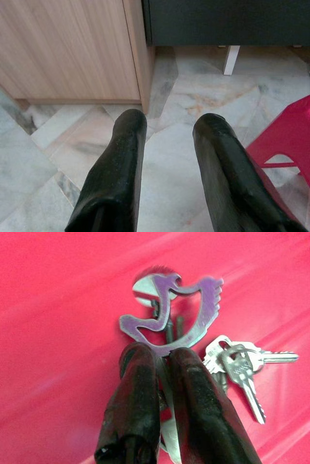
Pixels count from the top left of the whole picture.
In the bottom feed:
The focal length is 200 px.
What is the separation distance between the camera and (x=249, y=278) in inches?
5.41

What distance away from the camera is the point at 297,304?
0.135 meters

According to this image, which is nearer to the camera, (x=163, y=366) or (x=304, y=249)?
(x=163, y=366)

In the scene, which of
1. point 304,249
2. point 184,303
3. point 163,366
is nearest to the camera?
point 163,366

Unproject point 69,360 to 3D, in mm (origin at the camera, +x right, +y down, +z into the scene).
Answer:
(-49, 9, 113)

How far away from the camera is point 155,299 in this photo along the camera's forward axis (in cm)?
11.6

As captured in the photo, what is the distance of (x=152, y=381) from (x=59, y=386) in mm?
69

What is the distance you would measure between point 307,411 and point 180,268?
4.68 inches

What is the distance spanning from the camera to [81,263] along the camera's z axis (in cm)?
12.0

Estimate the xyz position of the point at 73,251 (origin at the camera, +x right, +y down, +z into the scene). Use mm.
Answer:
(-49, -57, 120)

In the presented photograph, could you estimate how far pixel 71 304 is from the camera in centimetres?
11.6

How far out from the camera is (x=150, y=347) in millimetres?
99

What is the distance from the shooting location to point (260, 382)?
0.123m

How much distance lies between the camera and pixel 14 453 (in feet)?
0.327

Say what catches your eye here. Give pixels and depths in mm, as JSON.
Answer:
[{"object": "flat purple metal keychain charm", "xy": [193, 324], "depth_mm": 121}, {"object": "stool seat", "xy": [144, 289], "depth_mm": 117}]

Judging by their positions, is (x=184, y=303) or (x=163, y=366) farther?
(x=184, y=303)

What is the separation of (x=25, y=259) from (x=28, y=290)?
2.2 cm

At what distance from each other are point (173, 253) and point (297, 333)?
0.099m
